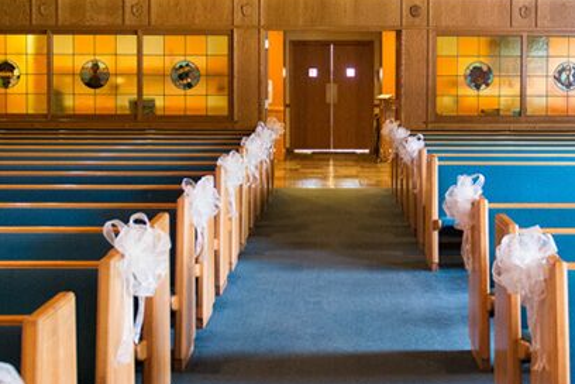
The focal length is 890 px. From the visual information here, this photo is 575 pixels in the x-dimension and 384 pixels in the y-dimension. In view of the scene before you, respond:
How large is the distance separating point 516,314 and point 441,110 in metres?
7.64

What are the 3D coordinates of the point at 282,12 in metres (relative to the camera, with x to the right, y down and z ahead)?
(-0.05, -2.10, 10.24)

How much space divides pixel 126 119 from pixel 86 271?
7.96 meters

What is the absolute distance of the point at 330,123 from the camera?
14861 millimetres

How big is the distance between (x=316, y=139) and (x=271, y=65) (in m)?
1.47

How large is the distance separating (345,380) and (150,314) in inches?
36.5

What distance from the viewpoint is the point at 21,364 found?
2077 mm

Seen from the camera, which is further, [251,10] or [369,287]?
[251,10]

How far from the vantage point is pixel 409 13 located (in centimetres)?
1017

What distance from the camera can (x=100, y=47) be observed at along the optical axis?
10670 millimetres

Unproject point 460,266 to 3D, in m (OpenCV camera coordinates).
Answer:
(1.18, 0.50, 6.08)

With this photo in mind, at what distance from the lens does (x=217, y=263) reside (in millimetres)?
5233

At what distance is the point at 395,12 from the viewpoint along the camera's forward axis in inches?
401

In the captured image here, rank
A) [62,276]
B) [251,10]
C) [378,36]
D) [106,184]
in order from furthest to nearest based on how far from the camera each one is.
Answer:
1. [378,36]
2. [251,10]
3. [106,184]
4. [62,276]

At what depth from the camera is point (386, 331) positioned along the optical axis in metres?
4.52

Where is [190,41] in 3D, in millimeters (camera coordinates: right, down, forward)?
(-1146, -1799, 10583)

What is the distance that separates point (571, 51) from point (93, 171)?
6857mm

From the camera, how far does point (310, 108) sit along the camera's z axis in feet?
48.6

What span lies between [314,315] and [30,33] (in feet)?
23.0

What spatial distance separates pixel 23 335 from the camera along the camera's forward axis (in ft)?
6.85

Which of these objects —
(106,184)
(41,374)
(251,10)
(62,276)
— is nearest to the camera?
(41,374)

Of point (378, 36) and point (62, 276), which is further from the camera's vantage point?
point (378, 36)
